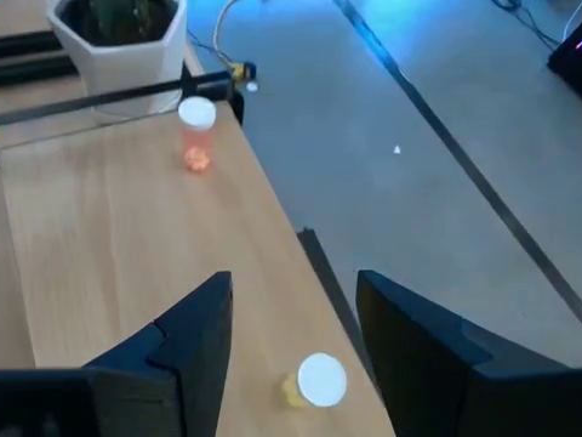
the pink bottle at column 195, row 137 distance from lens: 293 millimeters
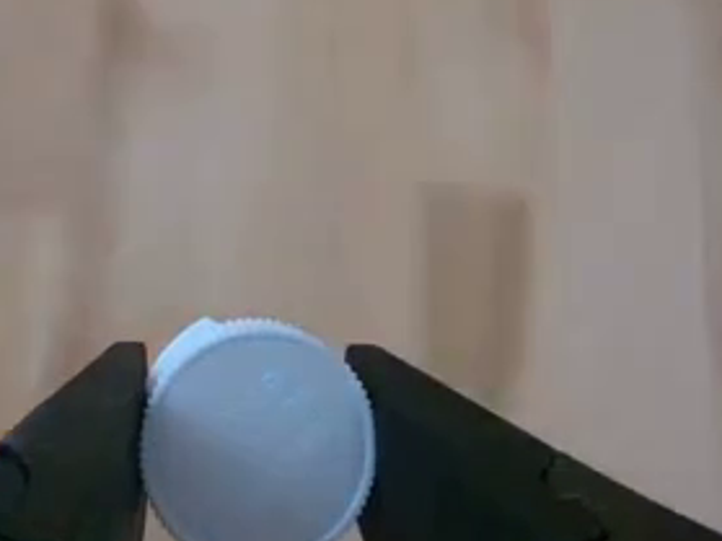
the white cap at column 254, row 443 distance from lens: 85 millimeters
